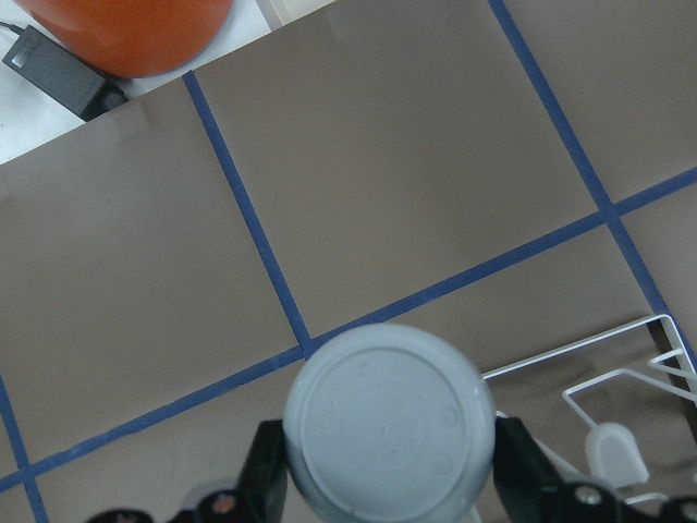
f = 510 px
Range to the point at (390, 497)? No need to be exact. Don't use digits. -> five inches
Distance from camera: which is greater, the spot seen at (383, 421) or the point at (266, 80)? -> the point at (266, 80)
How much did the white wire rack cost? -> The photo can't tell me its price.
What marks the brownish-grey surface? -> A grid of blue lines
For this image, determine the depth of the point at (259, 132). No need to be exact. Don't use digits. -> fifteen inches
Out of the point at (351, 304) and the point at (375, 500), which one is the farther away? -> the point at (351, 304)
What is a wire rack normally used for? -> Holding or organizing items
